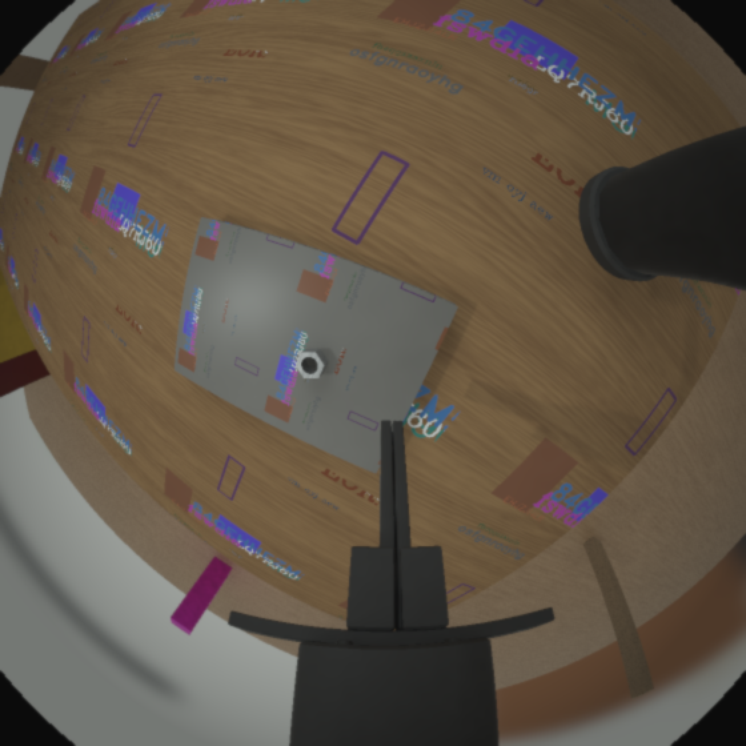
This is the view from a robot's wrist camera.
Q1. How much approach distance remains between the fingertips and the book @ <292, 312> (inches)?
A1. 2.9 in

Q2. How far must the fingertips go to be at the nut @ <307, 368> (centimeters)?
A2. 8.2 cm

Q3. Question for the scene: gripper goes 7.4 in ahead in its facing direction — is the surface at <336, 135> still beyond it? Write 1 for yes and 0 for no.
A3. 0

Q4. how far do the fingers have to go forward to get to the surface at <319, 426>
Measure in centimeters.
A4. 4.6 cm

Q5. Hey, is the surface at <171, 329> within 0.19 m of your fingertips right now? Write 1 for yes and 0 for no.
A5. 0

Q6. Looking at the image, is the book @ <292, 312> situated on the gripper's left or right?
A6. left

